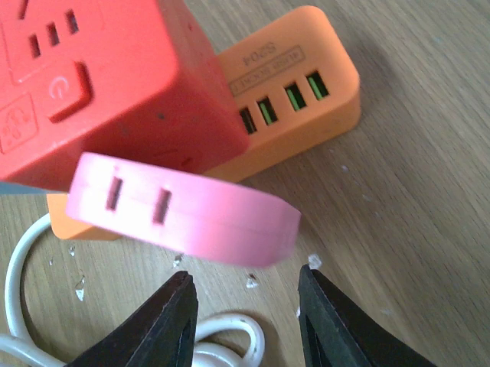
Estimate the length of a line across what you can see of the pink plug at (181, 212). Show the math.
Physical size ~ 1.5 cm
Opposite edges: (173, 250), (191, 174)
Apparent size = sqrt((191 - 173)**2 + (250 - 174)**2) = 78 px
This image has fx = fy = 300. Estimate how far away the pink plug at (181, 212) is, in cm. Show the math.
Distance from the camera = focal length * physical size / apparent size = 300 * 1.5 / 78 = 5.8 cm
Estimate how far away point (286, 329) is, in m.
0.135
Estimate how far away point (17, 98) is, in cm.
7.6
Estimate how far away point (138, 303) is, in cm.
16.2
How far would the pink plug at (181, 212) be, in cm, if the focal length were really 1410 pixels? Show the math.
Distance from the camera = focal length * physical size / apparent size = 1410 * 1.5 / 78 = 27.1 cm
